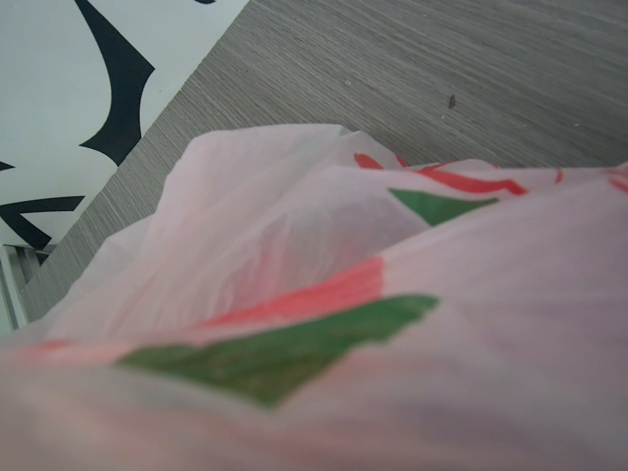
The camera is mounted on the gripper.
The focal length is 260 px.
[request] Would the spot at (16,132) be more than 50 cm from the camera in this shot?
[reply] No
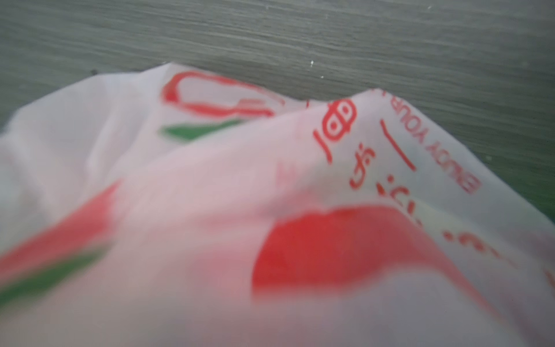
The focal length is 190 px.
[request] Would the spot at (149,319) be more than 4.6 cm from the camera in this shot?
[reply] Yes
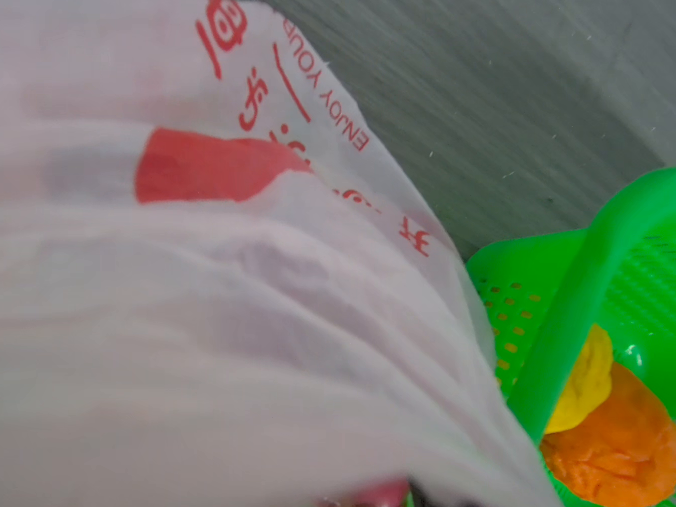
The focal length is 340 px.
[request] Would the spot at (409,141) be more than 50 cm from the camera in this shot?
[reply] No
